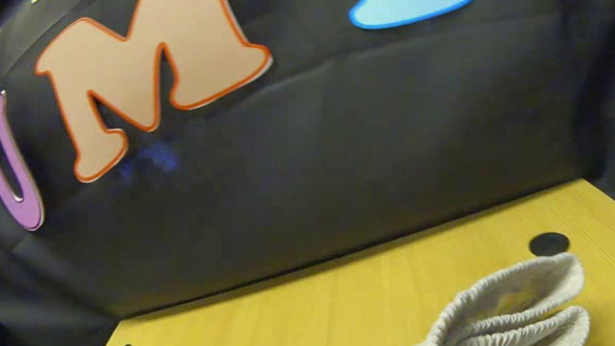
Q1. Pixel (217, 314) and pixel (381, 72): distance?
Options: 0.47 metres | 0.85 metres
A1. 0.47 metres

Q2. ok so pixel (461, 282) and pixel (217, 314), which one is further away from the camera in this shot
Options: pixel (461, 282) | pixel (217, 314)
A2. pixel (217, 314)

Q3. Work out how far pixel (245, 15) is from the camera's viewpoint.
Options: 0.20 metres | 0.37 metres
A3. 0.37 metres

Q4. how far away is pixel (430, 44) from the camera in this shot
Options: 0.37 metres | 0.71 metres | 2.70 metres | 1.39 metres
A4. 0.37 metres

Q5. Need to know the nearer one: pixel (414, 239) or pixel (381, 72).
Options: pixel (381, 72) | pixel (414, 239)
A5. pixel (381, 72)

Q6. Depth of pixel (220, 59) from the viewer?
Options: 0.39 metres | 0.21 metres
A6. 0.39 metres

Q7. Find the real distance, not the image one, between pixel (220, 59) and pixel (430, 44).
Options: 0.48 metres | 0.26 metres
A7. 0.26 metres

